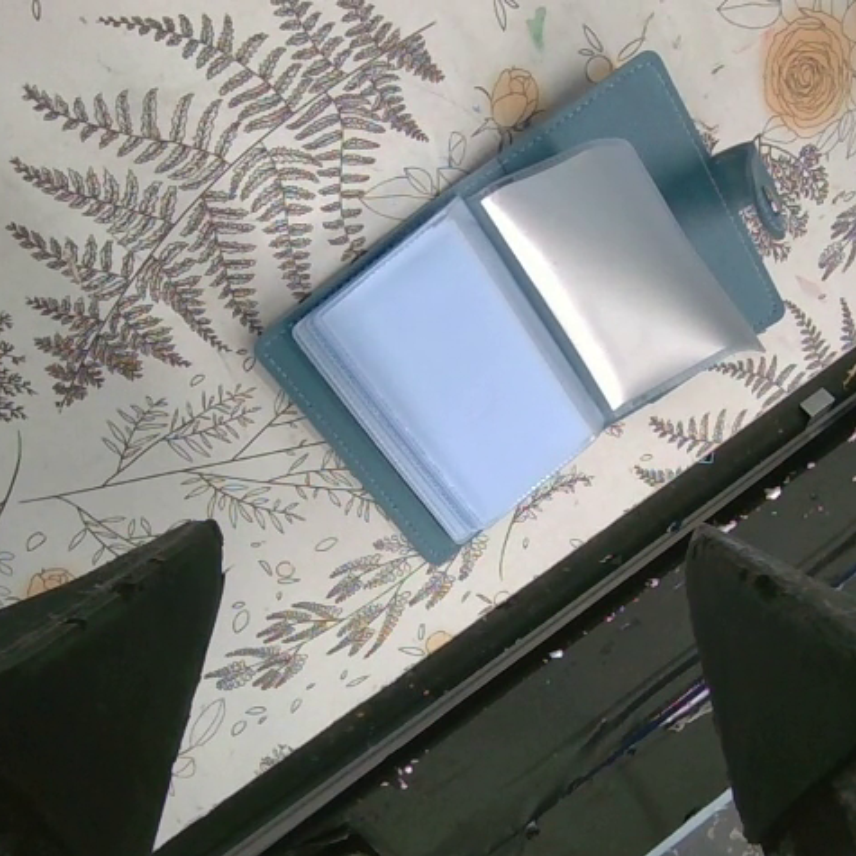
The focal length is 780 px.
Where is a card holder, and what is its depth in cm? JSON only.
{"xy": [346, 395], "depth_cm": 24.7}
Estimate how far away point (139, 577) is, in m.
0.111
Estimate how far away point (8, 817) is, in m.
0.079
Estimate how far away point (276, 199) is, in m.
0.237
